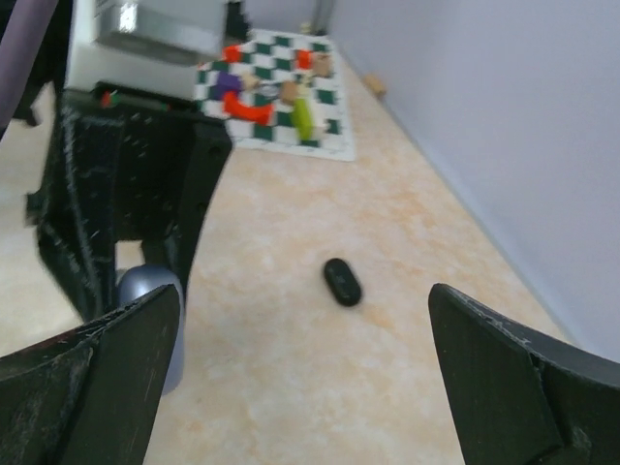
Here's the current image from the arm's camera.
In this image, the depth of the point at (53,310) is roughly 437 millimeters.
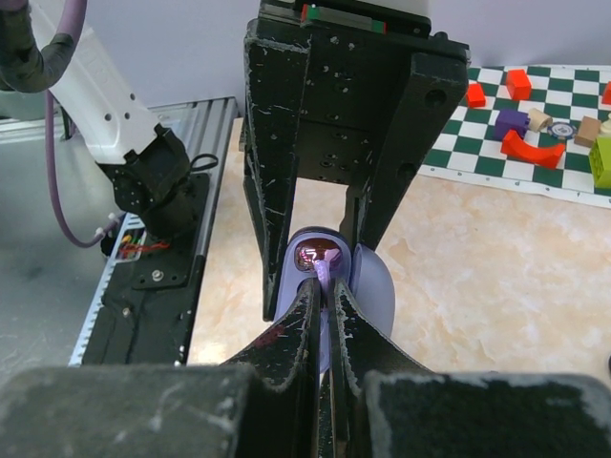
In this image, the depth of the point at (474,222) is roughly 496 millimeters.
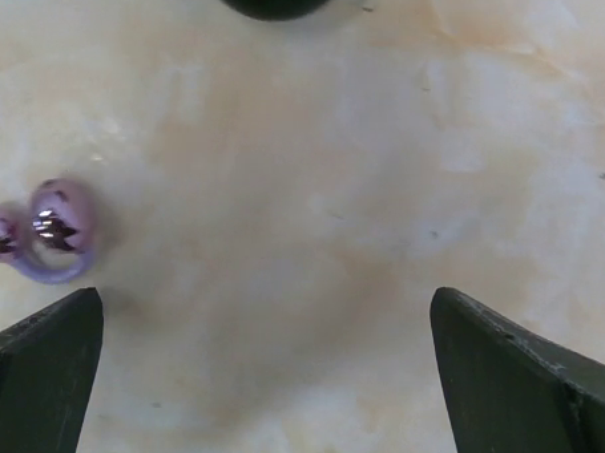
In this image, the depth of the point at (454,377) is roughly 132 millimeters.
